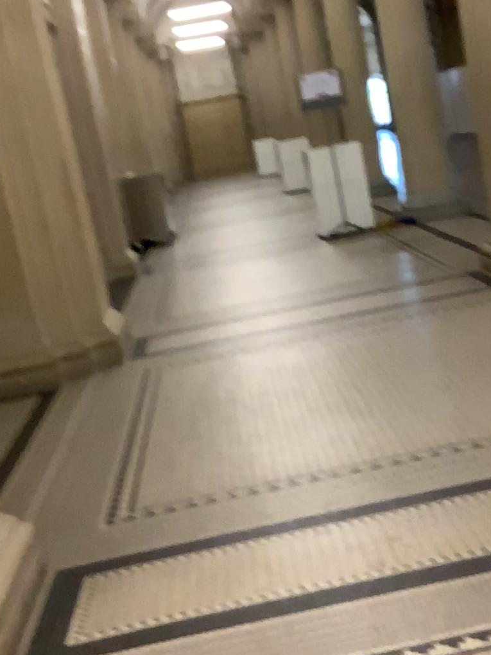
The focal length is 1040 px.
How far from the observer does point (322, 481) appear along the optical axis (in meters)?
3.96

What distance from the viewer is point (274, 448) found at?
4453mm

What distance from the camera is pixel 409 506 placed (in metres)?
3.56

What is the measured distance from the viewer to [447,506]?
3.49 meters

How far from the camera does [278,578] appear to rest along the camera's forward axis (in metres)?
3.22

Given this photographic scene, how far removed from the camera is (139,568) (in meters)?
3.51
